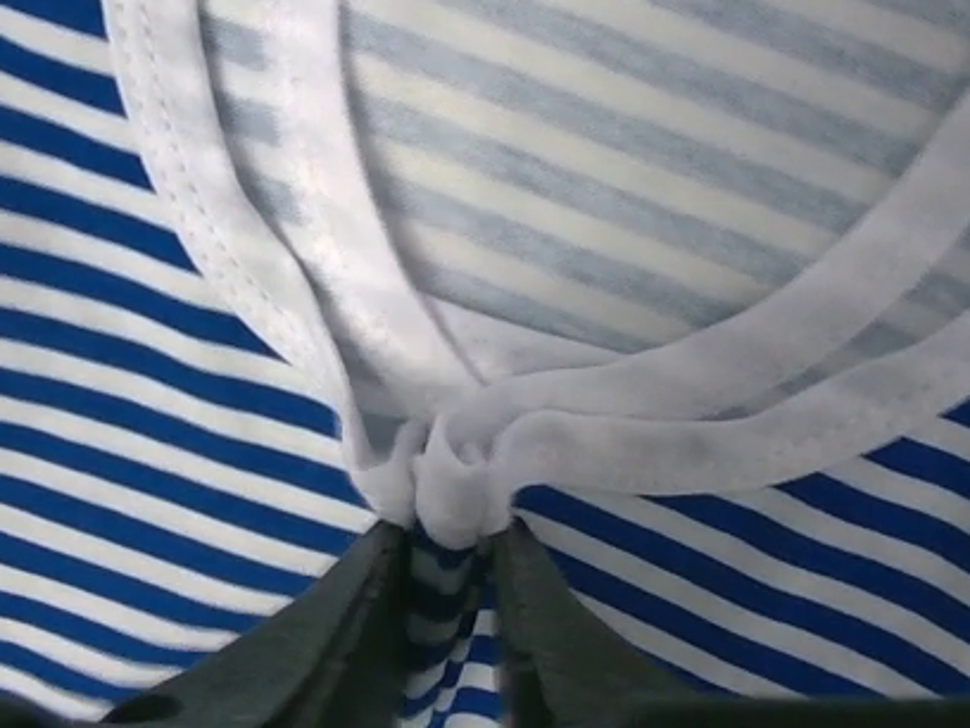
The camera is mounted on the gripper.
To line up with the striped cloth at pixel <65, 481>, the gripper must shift left.
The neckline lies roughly three centimetres from the fingertips.
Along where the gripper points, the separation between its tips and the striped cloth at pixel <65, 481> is one centimetre.
